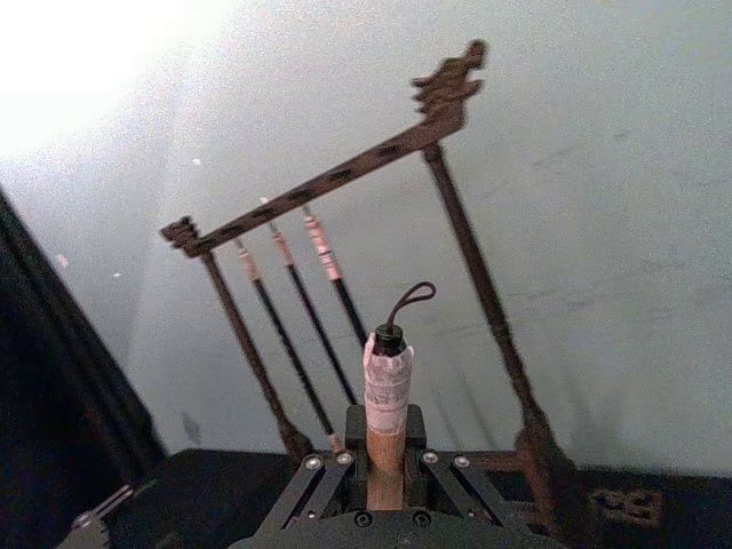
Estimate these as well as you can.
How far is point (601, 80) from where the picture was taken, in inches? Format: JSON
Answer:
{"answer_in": 12.1}
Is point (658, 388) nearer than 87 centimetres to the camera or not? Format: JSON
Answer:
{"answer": true}
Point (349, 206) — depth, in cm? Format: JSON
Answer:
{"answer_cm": 46.3}
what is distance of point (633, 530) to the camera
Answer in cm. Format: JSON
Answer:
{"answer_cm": 34.7}
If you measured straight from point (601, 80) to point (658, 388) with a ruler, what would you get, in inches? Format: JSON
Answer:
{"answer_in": 9.7}
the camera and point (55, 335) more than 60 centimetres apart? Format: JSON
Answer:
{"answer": true}
